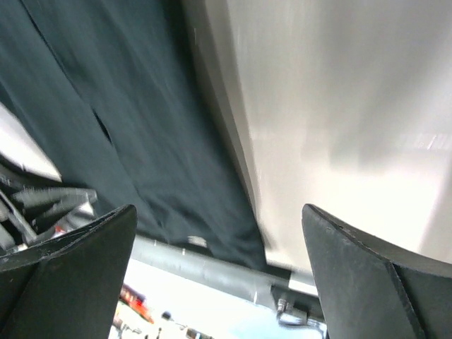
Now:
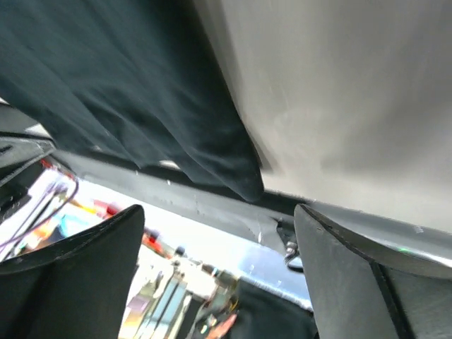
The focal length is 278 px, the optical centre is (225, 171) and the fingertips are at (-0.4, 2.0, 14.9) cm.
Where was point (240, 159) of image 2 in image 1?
[253, 243]
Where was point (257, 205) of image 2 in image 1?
[256, 271]
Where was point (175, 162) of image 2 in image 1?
[205, 242]
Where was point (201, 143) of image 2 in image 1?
[232, 234]
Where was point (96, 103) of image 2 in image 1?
[156, 200]
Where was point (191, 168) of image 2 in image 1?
[217, 247]
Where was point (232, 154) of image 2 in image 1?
[249, 239]
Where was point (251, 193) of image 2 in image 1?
[258, 264]
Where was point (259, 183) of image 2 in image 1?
[263, 256]
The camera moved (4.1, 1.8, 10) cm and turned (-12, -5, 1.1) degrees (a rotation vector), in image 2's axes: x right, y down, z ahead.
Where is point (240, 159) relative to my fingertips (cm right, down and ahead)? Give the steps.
Same point in image 1: (253, 243)
Lens distortion: small
With the camera's turn undone = (253, 243) rotated by (12, 5, -1.1) degrees = (277, 183)
Shift in x = 277 − 240 = 37 px
Pixels from centre = 277 − 225 = 52 px
Depth = (focal length × move right − pixels from centre × move ahead) / shift = (278 × 4.1 − 52 × 10) / 37 = (1139.8 − 520) / 37 = 619.8 / 37 = 16.8 cm
Right of the camera = (x − centre x) × depth / focal length = (240 − 225) × 16.8 / 278 = 0.9 cm
Down from the camera = (y − centre y) × depth / focal length = (159 − 171) × 16.8 / 278 = -0.7 cm
From the fingertips = (right, down, depth) − fingertips = (0.9, -0.7, 16.8) − (-0.4, 2.0, 14.9) = (1.3, -2.7, 1.9) cm
If I closed now, would that point be between the fingertips? no
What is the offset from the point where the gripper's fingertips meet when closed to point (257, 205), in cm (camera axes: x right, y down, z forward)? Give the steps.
Same point in image 1: (256, 271)
Lens distortion: small
With the camera's turn undone = (256, 271) rotated by (12, 5, -1.1) degrees = (280, 209)
Shift in x = 280 − 257 = 23 px
Pixels from centre = 280 − 225 = 55 px
Depth = (focal length × move right − pixels from centre × move ahead) / shift = (278 × 4.1 − 55 × 10) / 23 = (1139.8 − 550) / 23 = 589.8 / 23 = 25.6 cm
Right of the camera = (x − centre x) × depth / focal length = (257 − 225) × 25.6 / 278 = 2.9 cm
Down from the camera = (y − centre y) × depth / focal length = (205 − 171) × 25.6 / 278 = 3.1 cm
From the fingertips = (right, down, depth) − fingertips = (2.9, 3.1, 25.6) − (-0.4, 2.0, 14.9) = (3.3, 1.1, 10.7) cm
If I closed now, would that point be between the fingertips? no
